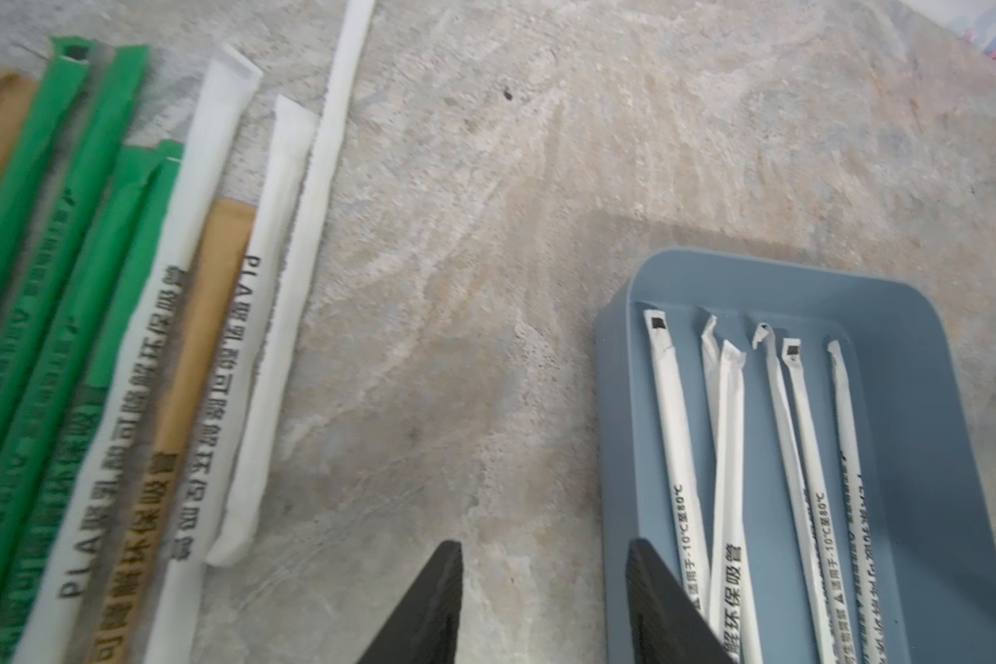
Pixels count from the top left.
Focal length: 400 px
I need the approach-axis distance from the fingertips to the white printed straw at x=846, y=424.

10.0 cm

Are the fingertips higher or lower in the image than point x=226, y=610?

higher

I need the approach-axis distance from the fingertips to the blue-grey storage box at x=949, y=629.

4.4 cm

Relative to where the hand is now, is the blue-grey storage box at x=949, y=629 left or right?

right

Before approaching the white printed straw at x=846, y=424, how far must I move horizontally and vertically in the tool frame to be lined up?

right 15.4 cm; down 4.7 cm

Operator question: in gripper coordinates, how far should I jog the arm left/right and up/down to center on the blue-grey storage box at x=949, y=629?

right 18.8 cm; down 11.4 cm

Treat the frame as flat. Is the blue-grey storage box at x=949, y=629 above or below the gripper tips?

below

